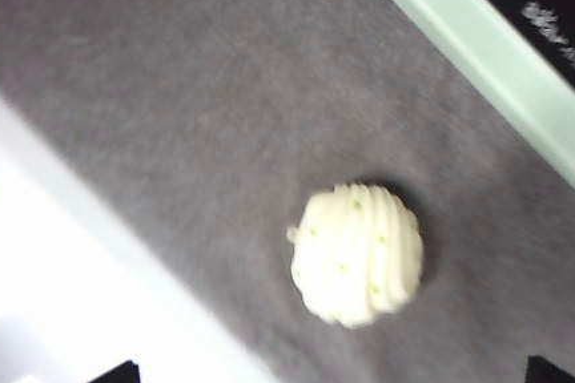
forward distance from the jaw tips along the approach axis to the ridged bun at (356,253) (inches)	4.4
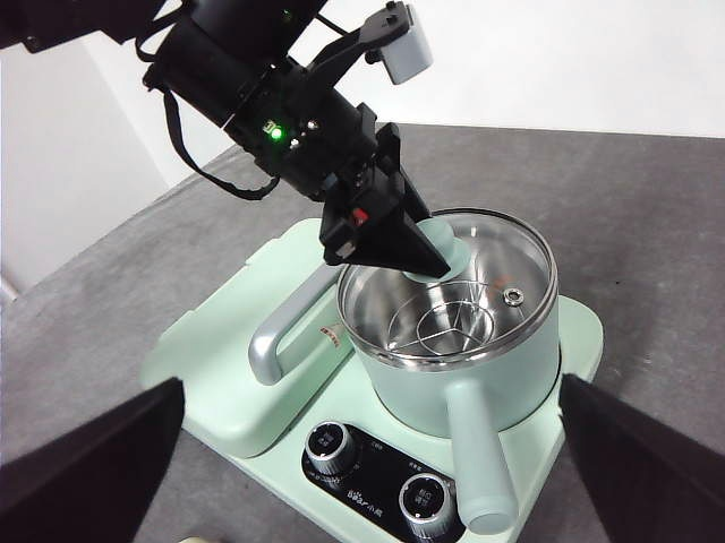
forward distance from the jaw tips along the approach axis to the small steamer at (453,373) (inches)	6.6
